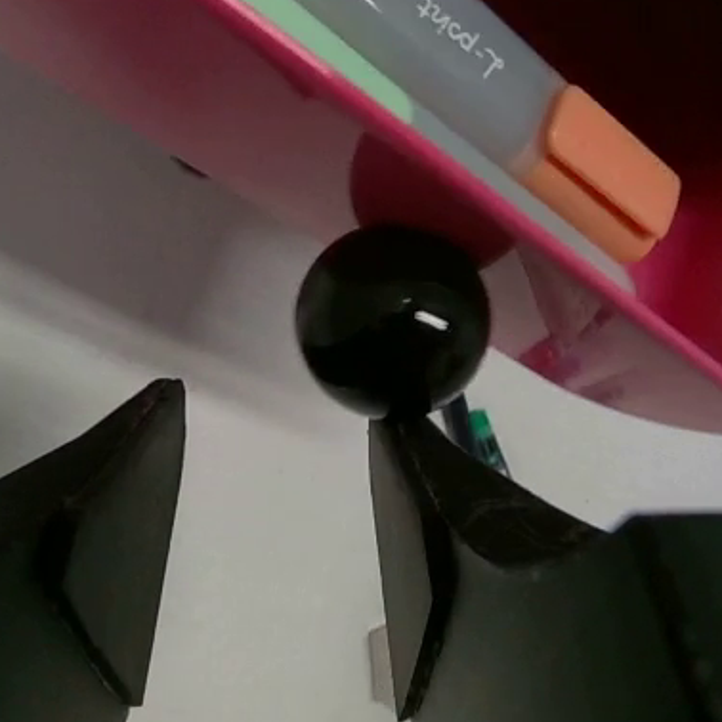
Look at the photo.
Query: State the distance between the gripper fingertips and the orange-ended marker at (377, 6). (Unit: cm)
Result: 7.5
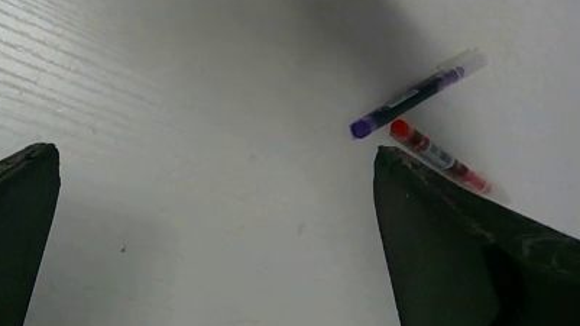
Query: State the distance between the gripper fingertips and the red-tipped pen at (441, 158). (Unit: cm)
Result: 26.0
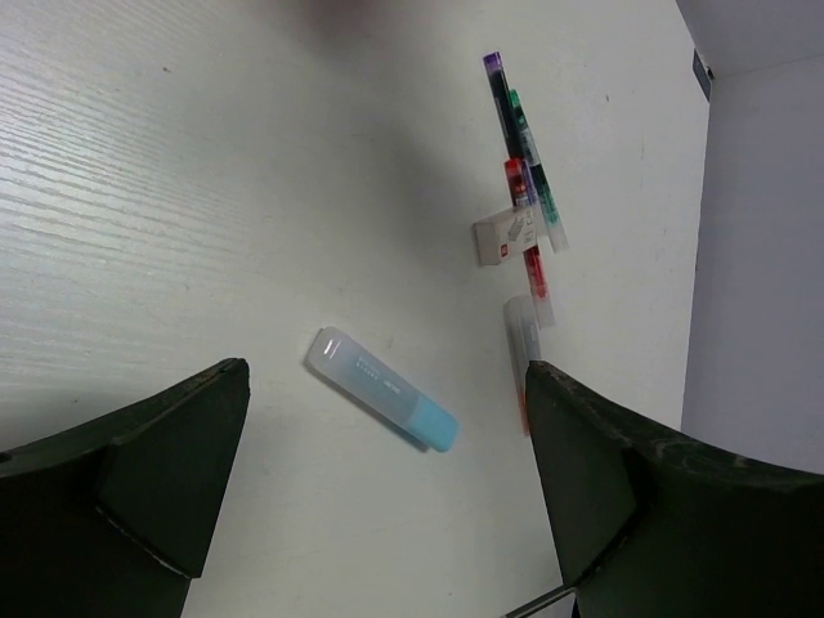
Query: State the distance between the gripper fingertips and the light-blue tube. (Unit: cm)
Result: 13.3
